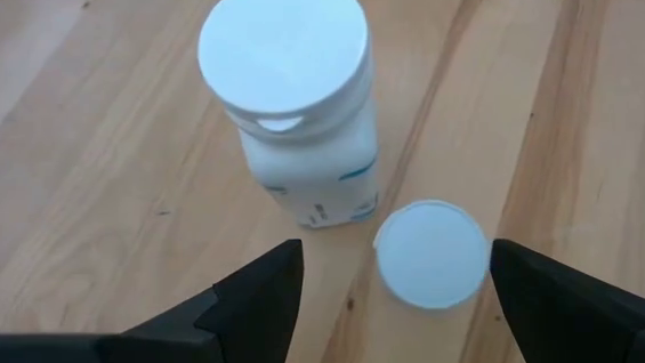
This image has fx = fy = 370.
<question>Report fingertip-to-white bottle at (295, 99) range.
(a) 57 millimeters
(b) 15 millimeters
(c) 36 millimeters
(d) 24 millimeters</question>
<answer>a</answer>
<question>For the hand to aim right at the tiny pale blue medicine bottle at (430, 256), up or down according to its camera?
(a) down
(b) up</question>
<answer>b</answer>
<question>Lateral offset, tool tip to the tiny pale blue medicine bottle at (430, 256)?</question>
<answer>7 millimeters right</answer>
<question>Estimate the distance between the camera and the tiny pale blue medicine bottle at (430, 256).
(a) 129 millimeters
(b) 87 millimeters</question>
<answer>b</answer>
